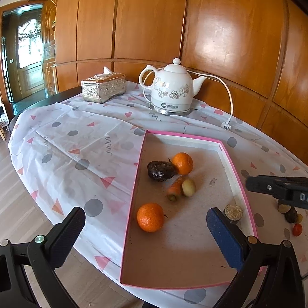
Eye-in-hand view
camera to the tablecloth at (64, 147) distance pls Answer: Around 29.9 cm.
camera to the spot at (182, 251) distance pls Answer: Around 15.9 cm.
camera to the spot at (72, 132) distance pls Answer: Around 35.5 cm.
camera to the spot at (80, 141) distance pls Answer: Around 32.6 cm.
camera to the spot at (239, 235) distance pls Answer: Around 6.6 cm.
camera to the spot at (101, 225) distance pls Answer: Around 18.0 cm.
